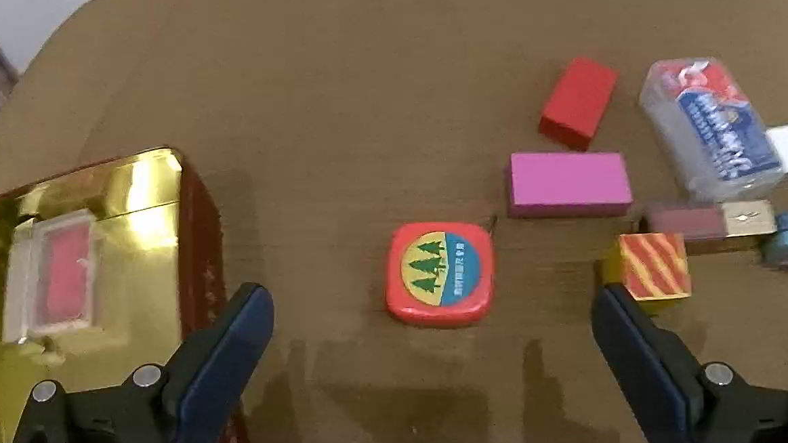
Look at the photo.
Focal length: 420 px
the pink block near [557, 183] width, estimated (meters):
0.03
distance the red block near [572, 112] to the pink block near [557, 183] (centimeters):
5
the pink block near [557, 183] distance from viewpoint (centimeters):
19
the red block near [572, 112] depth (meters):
0.22
